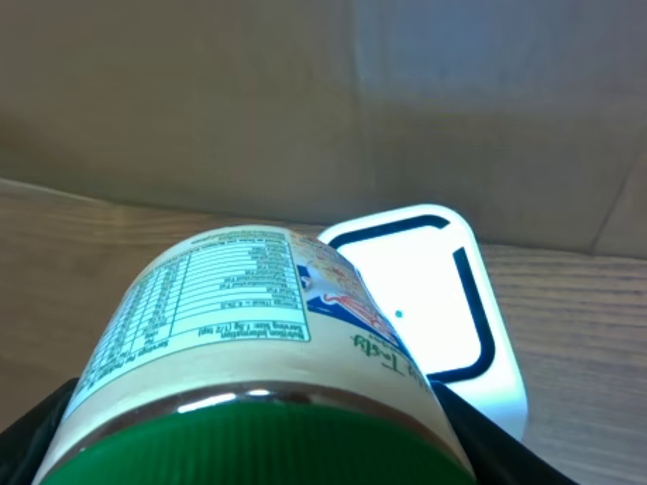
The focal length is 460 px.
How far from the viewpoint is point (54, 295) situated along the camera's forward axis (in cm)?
38.6

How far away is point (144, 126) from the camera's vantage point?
0.364m

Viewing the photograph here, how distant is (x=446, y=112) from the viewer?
0.269m

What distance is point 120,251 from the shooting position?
0.404 meters

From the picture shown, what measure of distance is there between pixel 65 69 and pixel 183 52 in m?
0.123

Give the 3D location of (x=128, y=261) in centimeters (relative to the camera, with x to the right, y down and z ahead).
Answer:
(-17.6, 1.7, 39.5)

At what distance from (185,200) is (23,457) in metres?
0.400

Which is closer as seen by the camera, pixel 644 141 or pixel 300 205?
pixel 644 141

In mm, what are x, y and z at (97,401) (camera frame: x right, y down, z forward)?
(-33, 23, 64)

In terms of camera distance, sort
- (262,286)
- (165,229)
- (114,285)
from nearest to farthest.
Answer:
(262,286)
(114,285)
(165,229)

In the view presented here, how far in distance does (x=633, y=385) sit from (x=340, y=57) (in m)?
0.246

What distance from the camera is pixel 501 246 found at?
34.3cm

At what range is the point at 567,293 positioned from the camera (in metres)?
0.314

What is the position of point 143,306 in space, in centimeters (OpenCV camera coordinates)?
(-3.4, 1.2, 8.3)

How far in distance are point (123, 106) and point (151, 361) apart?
0.341 metres

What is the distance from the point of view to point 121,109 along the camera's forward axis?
1.166 ft

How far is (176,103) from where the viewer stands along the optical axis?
32.9 centimetres

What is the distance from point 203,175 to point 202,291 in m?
0.336

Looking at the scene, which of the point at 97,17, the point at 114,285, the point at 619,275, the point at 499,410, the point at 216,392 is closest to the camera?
the point at 216,392

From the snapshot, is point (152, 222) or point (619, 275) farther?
point (152, 222)

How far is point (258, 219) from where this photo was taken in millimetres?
429

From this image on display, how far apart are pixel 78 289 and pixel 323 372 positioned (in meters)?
0.388

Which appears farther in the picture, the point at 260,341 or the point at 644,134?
the point at 644,134
